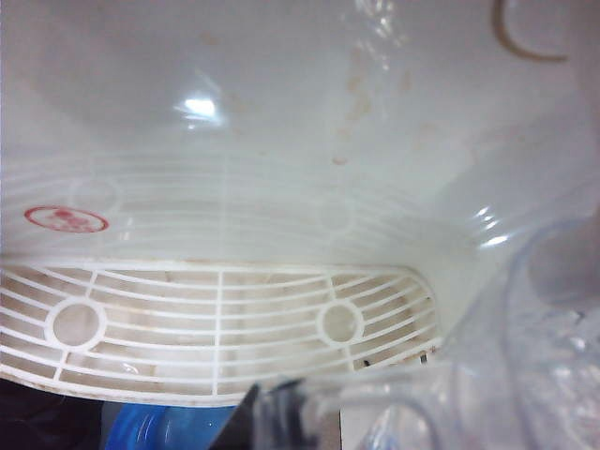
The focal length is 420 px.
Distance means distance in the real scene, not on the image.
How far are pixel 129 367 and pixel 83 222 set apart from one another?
0.07 meters

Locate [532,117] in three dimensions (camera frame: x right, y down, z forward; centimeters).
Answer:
(5.1, -2.5, 9.7)

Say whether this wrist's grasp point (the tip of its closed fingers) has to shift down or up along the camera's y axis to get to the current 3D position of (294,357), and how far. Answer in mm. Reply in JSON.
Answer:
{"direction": "down", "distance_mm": 26}

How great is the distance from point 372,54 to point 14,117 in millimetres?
78

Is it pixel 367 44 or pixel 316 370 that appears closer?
pixel 367 44

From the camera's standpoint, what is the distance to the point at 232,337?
0.20 metres

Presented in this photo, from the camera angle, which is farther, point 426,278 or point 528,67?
point 426,278

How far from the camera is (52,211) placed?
144mm

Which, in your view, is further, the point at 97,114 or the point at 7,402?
the point at 7,402

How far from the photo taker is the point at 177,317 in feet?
0.66

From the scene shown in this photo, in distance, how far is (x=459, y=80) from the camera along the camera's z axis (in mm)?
84

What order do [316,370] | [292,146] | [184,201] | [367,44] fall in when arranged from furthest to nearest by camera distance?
[316,370], [184,201], [292,146], [367,44]

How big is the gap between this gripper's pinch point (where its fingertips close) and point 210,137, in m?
0.06

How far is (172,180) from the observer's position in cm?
12.4

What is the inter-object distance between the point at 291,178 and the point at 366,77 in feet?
0.15

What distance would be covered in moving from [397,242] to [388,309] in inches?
2.07

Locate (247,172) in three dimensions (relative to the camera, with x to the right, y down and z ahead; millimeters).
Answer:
(-17, -15, 121)

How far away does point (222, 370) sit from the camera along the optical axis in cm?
19.7

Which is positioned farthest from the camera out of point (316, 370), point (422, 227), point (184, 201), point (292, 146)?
point (316, 370)

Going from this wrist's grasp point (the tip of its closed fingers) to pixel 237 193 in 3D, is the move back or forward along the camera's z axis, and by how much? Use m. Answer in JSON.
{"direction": "forward", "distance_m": 0.039}

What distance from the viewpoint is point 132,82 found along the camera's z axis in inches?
3.30

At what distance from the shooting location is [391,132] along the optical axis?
10.2cm

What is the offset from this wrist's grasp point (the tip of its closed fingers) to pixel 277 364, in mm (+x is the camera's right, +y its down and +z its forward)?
(-6, 28, 109)

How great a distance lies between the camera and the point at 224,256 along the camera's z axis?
0.655 ft

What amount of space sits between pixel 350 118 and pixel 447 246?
0.11 m

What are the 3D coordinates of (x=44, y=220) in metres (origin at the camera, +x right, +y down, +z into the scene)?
(-0.094, -0.002, 0.153)

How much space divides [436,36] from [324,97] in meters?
0.03
